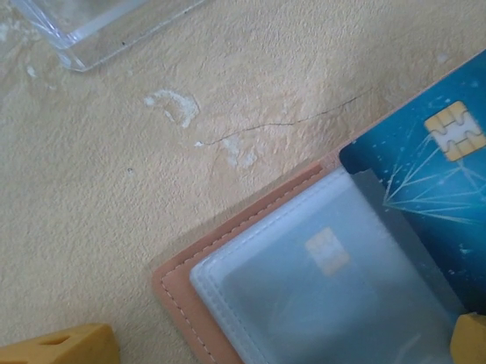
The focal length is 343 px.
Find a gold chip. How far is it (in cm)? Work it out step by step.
Position in the image: (455, 132)
Edges: (442, 111), (470, 154)
Size in the image = √((470 - 442)² + (154 - 111)²) = 51 px
Actual size ≈ 1.2 cm
Depth = focal length · actual size / size in the image = 343 · 1.2 / 51 = 8.1 cm
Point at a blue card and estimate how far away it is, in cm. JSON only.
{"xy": [456, 194], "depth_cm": 8.2}
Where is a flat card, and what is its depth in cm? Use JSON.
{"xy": [351, 317], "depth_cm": 9.8}
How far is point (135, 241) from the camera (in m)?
0.097
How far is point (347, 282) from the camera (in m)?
0.098
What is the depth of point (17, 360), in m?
0.071
